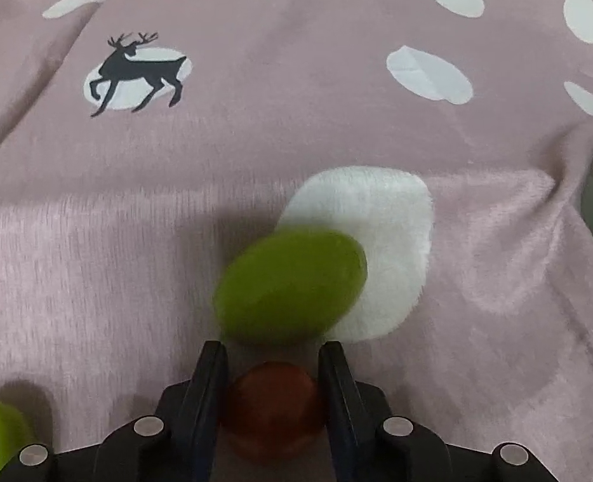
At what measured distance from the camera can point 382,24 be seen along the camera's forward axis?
28.5 cm

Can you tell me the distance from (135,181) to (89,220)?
0.094 ft

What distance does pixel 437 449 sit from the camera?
0.069 m

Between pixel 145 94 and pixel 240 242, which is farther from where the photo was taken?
pixel 145 94

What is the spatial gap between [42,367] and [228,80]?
179mm

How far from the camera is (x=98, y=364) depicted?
0.381 feet

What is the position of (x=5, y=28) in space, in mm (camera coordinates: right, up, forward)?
(-264, 200, 246)

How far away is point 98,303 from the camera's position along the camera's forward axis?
12.2 cm

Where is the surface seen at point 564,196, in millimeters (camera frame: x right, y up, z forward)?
(126, 21, 151)

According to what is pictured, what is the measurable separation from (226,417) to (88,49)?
26.3 centimetres

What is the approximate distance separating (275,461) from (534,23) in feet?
1.677

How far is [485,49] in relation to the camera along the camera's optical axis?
0.983 ft

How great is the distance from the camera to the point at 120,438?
6.9cm

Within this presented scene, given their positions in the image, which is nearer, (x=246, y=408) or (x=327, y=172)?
(x=246, y=408)

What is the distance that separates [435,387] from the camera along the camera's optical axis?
0.421 feet

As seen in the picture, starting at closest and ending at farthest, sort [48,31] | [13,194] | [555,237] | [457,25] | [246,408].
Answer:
[246,408] → [13,194] → [555,237] → [48,31] → [457,25]

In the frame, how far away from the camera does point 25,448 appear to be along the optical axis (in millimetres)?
60
